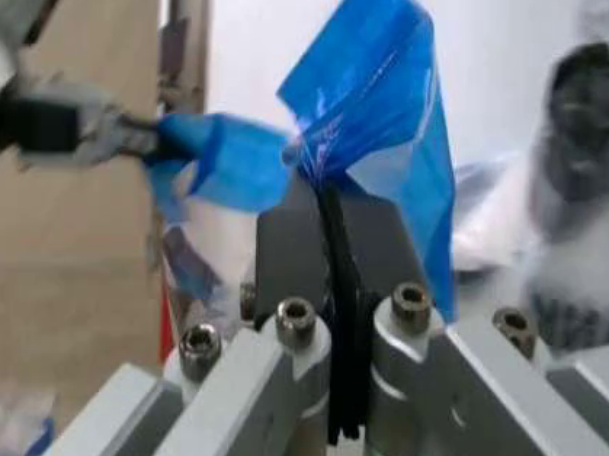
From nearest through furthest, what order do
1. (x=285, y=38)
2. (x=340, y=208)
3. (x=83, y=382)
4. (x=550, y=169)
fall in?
1. (x=340, y=208)
2. (x=550, y=169)
3. (x=285, y=38)
4. (x=83, y=382)

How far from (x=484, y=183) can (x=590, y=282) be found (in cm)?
11.7

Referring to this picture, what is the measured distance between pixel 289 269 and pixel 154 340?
4.981 feet

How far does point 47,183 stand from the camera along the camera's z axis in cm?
198.1

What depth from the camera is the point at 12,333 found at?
1389 mm

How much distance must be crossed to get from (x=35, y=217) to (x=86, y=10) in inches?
28.03

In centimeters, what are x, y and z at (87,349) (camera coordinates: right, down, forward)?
(-65.3, 27.3, 138.4)

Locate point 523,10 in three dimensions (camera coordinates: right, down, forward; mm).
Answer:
(213, -160, 468)

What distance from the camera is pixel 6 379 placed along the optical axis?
1156 mm

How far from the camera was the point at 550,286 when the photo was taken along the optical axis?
0.41m

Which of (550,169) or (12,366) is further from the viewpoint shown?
(12,366)

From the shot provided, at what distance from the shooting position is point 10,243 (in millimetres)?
1925

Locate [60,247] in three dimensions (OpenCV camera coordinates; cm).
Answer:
(-109.6, 6.7, 203.4)

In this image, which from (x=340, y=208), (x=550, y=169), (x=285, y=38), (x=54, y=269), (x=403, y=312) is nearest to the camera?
(x=403, y=312)

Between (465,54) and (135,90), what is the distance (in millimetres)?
1895

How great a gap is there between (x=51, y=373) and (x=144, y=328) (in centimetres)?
38.2

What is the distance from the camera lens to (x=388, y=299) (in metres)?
0.10

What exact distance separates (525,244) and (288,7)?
1.664 feet

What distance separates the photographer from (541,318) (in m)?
0.42

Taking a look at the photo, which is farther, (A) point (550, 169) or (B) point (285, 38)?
(B) point (285, 38)

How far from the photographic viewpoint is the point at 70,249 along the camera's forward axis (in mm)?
2057

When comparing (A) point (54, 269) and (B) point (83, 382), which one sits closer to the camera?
(B) point (83, 382)

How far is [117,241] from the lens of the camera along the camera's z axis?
7.107 feet
